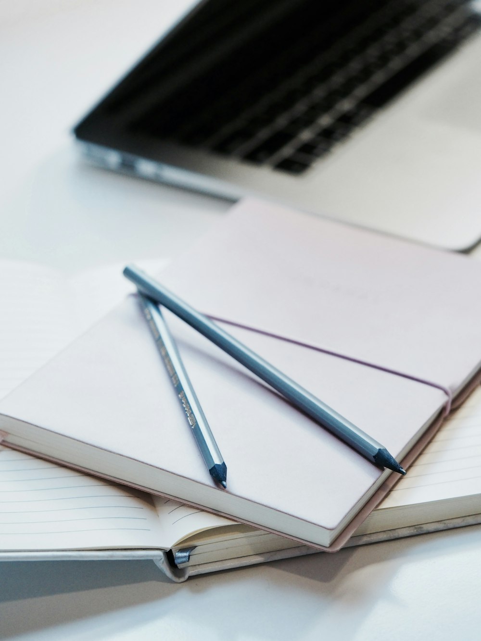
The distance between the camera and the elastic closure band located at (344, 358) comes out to 22in.
